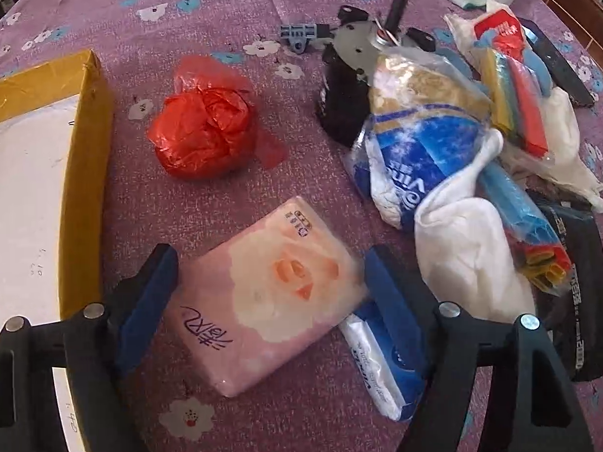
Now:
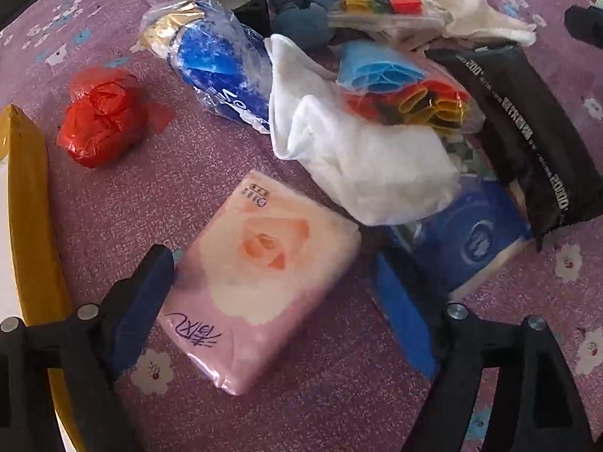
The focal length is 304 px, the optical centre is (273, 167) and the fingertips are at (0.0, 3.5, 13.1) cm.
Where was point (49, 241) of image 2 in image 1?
[97, 236]
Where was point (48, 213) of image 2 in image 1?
[102, 200]
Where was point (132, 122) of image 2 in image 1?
[242, 148]
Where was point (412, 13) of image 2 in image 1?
[535, 155]
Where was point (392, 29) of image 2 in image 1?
[513, 161]
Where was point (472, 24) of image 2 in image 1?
[564, 173]
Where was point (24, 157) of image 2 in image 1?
[92, 124]
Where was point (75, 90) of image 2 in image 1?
[183, 76]
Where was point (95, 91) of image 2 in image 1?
[211, 92]
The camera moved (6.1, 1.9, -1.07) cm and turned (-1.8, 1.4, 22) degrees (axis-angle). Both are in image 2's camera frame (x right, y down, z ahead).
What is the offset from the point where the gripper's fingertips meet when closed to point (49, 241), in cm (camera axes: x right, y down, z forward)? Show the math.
Match in image 1: (97, 236)
Lens distortion: too large to triangulate
Depth ≈ 13.7 cm
Right of the camera ≈ -13.0 cm
Down from the camera ≈ 4.3 cm
Offset = (right, down, depth) - fingertips = (-13.0, 4.3, 13.7) - (0.0, 3.5, 13.1) = (-13.0, 0.8, 0.6) cm
Between the fingers? no
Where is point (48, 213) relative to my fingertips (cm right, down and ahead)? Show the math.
Match in image 1: (102, 200)
Lens distortion: too large to triangulate
Depth ≈ 15.2 cm
Right of the camera ≈ -14.2 cm
Down from the camera ≈ 2.9 cm
Offset = (right, down, depth) - fingertips = (-14.2, 2.9, 15.2) - (0.0, 3.5, 13.1) = (-14.2, -0.6, 2.1) cm
Between the fingers? no
